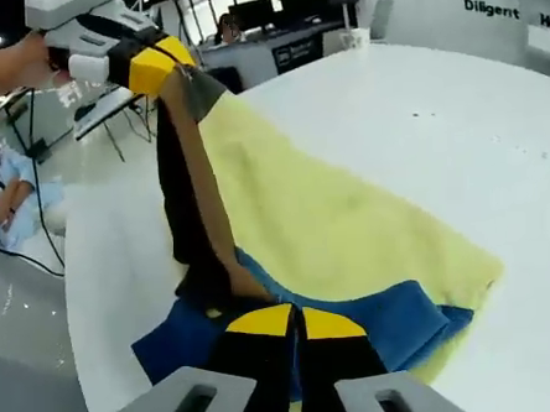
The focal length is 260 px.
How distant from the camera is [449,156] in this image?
0.28 metres

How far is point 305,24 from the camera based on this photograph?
6.807 ft

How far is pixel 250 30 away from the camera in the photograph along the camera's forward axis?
2.42m

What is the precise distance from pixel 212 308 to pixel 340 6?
9.049 ft

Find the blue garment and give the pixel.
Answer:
(398, 309)

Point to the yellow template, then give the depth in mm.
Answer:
(335,212), 252 mm

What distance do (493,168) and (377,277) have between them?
0.705 ft

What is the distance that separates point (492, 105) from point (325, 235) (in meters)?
0.43

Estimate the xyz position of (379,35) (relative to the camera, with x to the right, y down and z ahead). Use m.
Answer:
(0.802, -1.315, 1.594)

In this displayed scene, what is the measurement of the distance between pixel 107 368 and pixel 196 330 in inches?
4.61

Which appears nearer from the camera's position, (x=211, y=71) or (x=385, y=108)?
(x=385, y=108)

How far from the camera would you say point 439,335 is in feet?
0.44

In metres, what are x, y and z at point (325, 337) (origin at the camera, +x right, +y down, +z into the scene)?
(0.017, 0.047, 0.083)

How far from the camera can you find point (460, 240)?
0.19 m

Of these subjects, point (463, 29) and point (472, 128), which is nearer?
point (472, 128)

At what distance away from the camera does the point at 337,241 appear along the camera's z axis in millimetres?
228

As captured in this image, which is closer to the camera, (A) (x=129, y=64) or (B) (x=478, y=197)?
(A) (x=129, y=64)

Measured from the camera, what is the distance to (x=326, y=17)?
2.14 m

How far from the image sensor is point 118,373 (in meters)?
0.18
